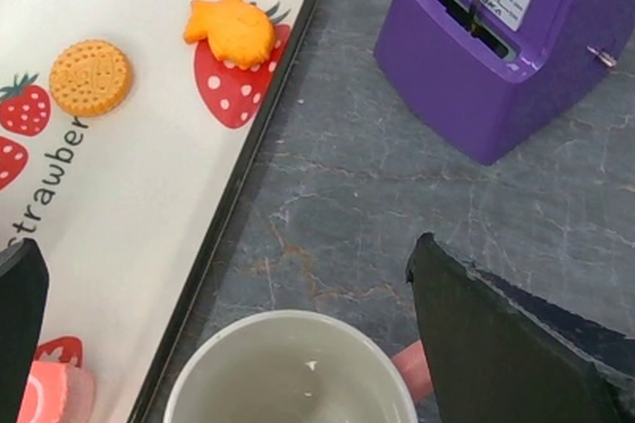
If the orange star tows the round cookie behind it, which way is the pair heading in the image, left or right? Right.
To drag the round cookie toward the centre of the photo, which way should it be pulled, left or right? Right.
Would the part of the strawberry tray at (122,178) be in the half of this photo touching the neighbouring image if the neighbour went on the right? No.
Which image direction, right or left, takes a centred tool away from the strawberry tray at (122,178)? Right.
